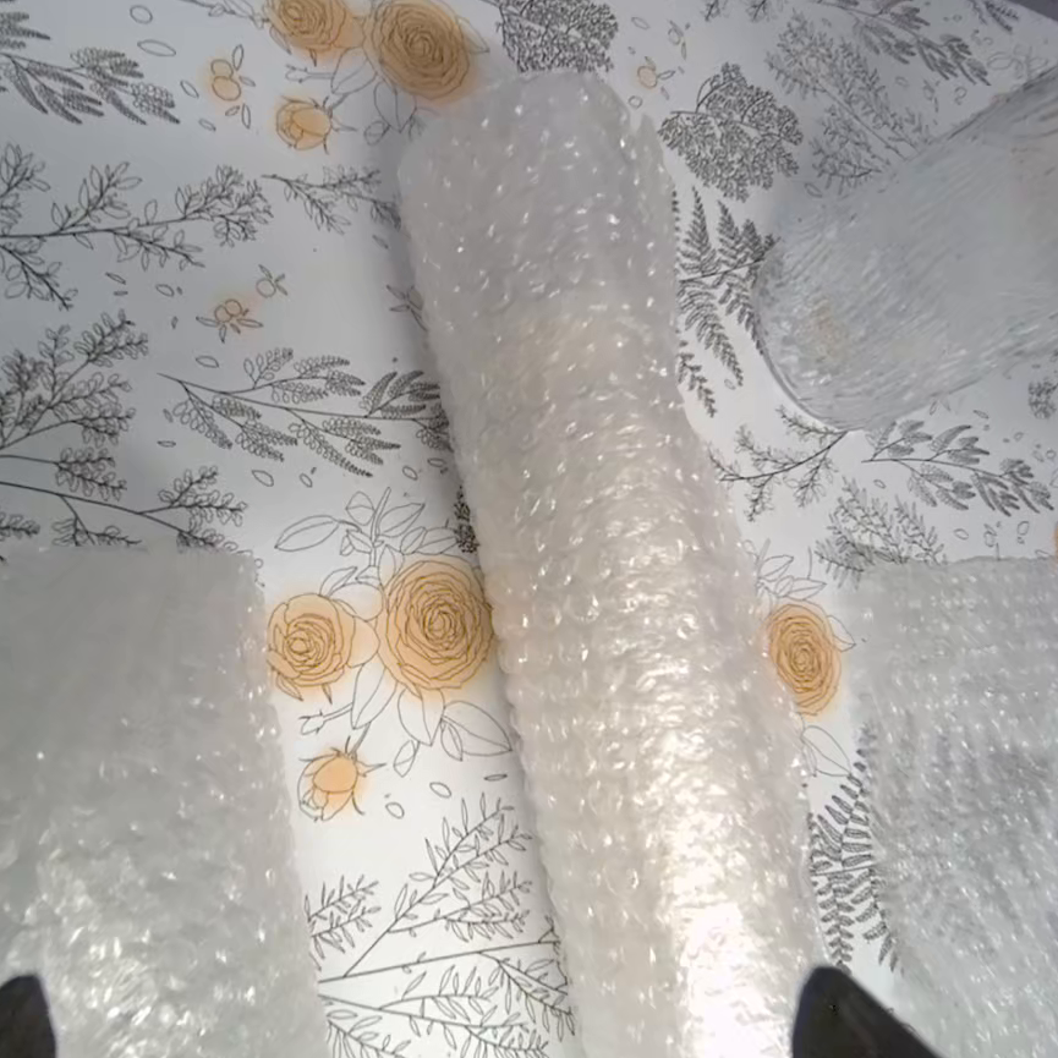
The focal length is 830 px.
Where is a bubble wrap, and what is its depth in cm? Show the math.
Location: (536, 186)
Edges: (515, 711), (763, 658)
Size in pixels = sqrt((763 - 515)^2 + (711 - 658)^2) = 254 px
Actual size: about 6.9 cm
Distance = focal length * actual size / size in pixels = 830 * 6.9 / 254 = 22.5 cm
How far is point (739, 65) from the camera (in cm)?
35.2
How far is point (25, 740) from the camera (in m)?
0.15
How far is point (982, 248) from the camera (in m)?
0.25
